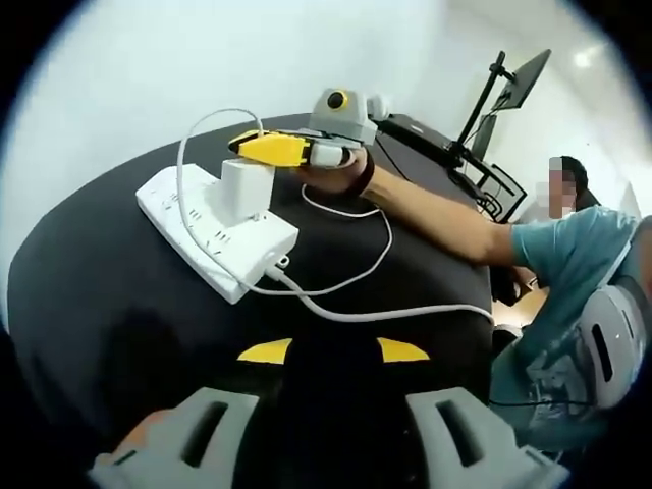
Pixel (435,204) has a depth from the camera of 30.8 centimetres.
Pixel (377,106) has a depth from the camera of 21.7 centimetres.
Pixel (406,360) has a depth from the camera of 8.2 centimetres.
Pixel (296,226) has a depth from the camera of 26.5 centimetres.
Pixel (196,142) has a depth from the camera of 35.8 centimetres.
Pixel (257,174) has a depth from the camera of 16.6 centimetres.
